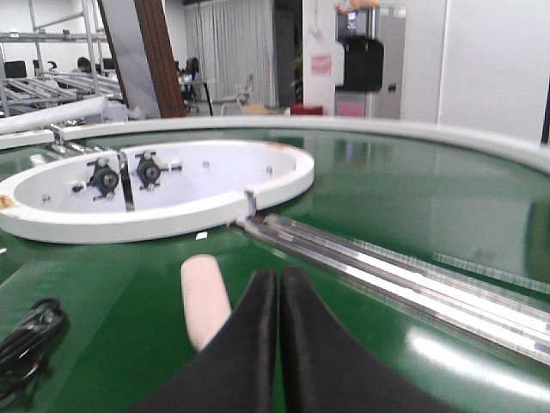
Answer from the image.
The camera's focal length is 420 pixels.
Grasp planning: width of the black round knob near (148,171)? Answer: About 5.8 cm
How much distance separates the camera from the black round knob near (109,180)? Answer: About 104.0 cm
